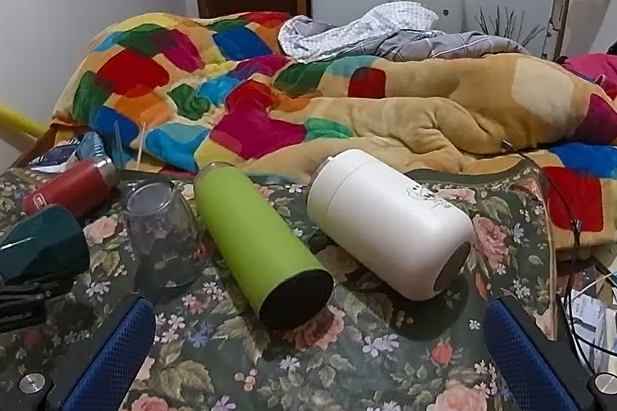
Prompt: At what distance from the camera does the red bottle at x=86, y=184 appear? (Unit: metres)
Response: The depth is 0.413 m.

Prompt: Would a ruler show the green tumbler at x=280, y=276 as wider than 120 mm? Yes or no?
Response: no

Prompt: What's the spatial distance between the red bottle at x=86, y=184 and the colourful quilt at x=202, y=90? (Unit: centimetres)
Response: It comes to 54.4 cm.

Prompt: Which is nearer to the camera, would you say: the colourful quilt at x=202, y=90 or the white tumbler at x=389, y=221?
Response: It looks like the white tumbler is nearer.

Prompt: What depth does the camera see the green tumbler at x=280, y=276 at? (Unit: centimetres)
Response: Close to 27.6 cm.

